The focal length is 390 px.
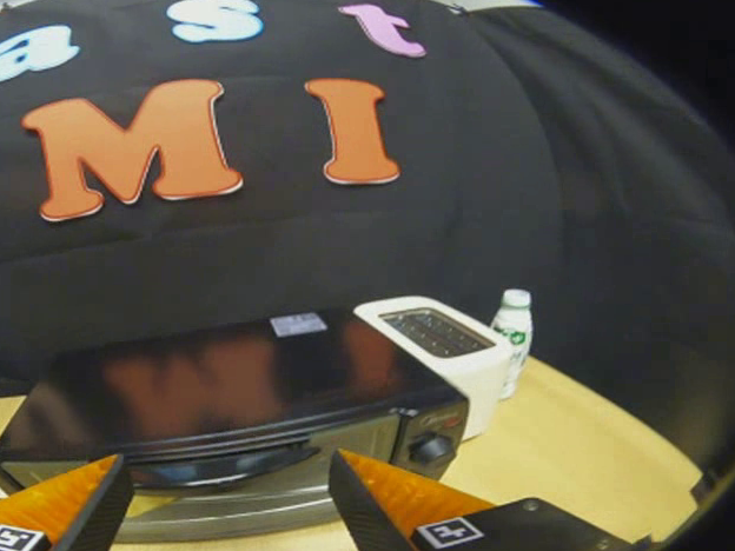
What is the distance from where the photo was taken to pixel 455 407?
262mm

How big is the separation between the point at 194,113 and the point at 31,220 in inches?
15.23

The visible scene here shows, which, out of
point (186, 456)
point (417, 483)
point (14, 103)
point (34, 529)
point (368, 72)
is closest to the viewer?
point (34, 529)

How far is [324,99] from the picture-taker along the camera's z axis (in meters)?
0.696

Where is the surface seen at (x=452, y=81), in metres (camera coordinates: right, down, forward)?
(0.255, -0.529, 0.811)

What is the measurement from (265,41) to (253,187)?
1.168 ft

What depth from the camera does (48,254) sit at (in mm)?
539

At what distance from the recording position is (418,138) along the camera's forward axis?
80.6cm

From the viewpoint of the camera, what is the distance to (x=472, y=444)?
463mm

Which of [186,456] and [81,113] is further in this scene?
[81,113]

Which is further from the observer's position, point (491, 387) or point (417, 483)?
point (491, 387)

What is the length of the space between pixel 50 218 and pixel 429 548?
0.766 m

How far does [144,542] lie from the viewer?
243 mm

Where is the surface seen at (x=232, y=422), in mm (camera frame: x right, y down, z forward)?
(-86, 113, 230)

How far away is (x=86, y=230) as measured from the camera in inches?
22.20

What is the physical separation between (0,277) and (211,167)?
19.45 inches

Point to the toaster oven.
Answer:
(218, 396)

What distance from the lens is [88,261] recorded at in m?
0.581
